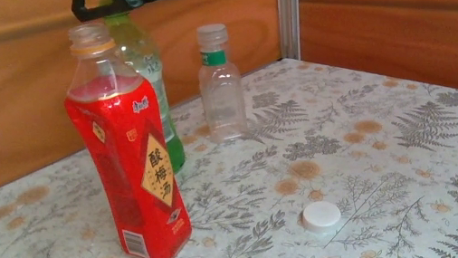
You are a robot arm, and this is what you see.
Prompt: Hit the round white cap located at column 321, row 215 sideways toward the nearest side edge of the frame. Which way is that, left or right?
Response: right

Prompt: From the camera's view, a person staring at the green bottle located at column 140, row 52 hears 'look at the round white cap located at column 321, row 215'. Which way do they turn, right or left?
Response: right

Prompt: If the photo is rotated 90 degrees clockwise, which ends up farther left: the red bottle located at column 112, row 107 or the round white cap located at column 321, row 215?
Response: the round white cap

